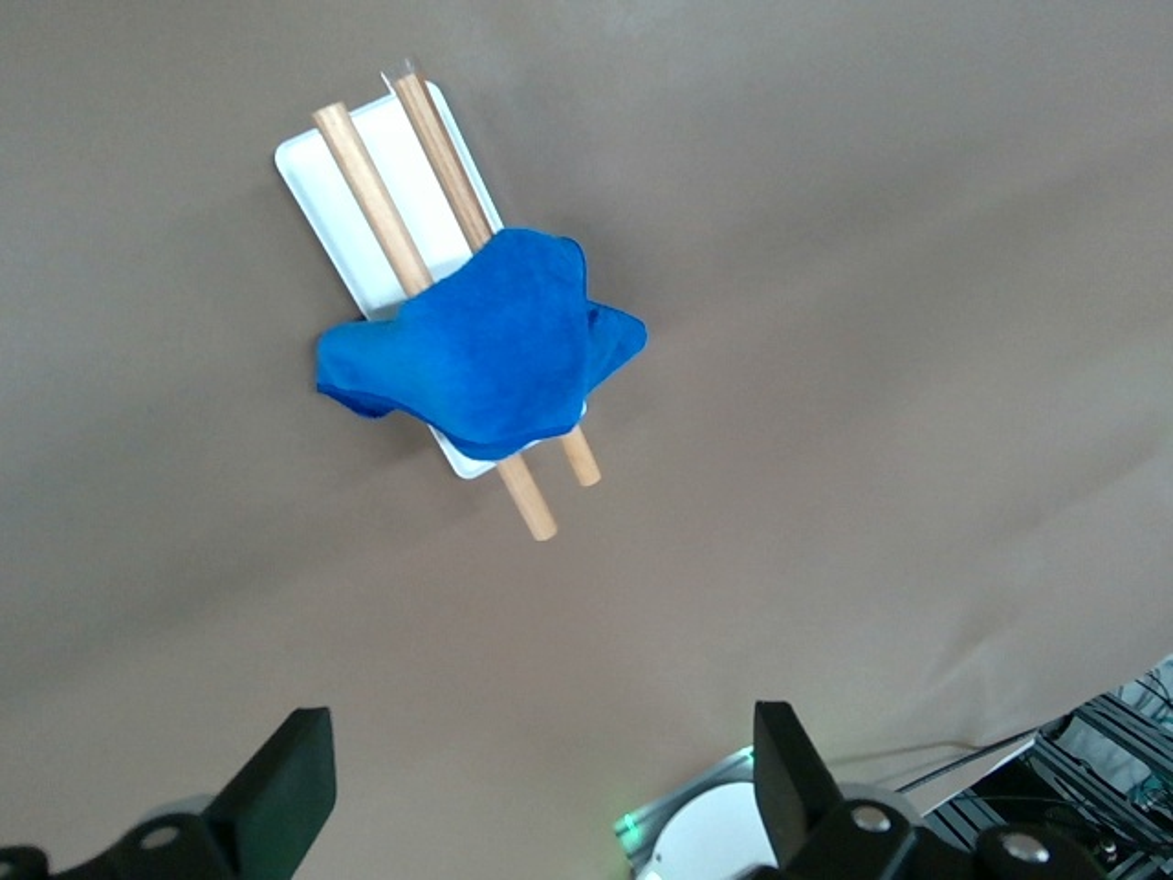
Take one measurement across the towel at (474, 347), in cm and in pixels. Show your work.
Actual size ≈ 9.1 cm
Edges: (437, 282), (529, 441)
Size in pixels = √((529 − 437)² + (441 − 282)²) = 184 px
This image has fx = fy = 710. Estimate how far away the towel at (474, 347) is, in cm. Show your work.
Distance = focal length × actual size ÷ size in pixels = 710 × 9.1 ÷ 184 = 35.1 cm
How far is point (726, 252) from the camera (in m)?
0.527
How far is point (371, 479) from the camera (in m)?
0.492
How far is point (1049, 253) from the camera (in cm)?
63.2
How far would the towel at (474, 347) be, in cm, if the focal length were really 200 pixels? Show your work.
Distance = focal length × actual size ÷ size in pixels = 200 × 9.1 ÷ 184 = 9.9 cm
